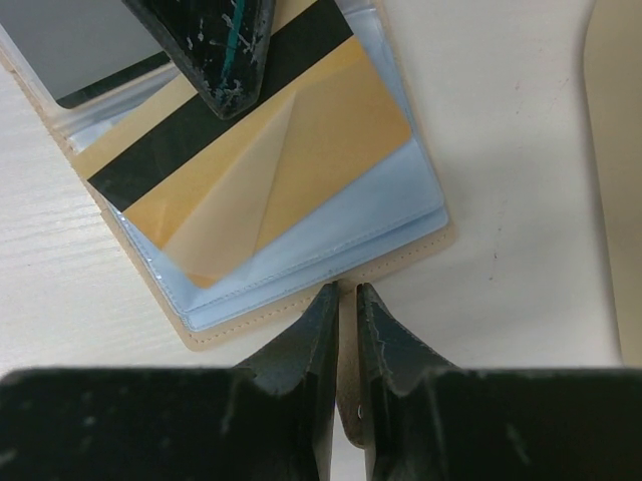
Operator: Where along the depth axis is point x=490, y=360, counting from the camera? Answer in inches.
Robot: 6.8 in
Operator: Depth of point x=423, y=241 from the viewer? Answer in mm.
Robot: 152 mm
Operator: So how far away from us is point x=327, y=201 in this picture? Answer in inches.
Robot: 5.4 in
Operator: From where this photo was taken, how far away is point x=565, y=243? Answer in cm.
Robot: 15.8 cm
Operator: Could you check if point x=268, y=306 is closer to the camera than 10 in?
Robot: yes
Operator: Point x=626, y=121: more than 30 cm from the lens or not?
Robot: no
